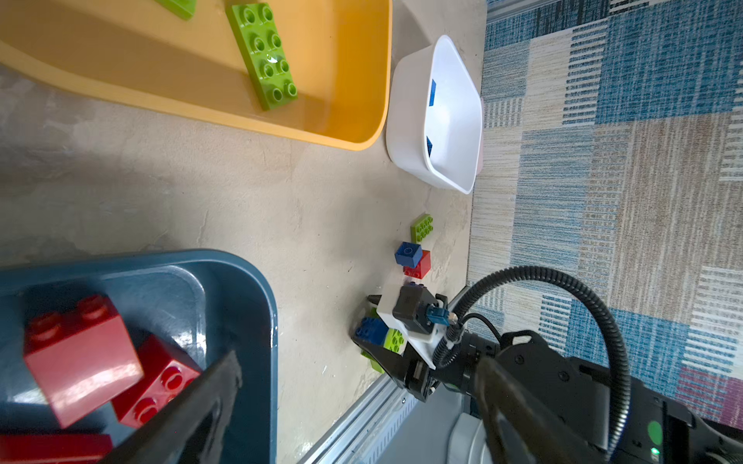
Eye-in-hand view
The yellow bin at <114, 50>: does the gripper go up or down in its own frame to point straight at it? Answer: Up.
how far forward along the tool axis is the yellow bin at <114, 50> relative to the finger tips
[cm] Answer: 9.9 cm.
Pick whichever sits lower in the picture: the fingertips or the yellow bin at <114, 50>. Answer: The fingertips.
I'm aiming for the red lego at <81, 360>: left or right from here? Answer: Left.
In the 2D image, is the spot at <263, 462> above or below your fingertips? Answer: Below.
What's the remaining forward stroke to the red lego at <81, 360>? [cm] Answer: 1.7 cm.
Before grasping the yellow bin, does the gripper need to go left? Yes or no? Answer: Yes.
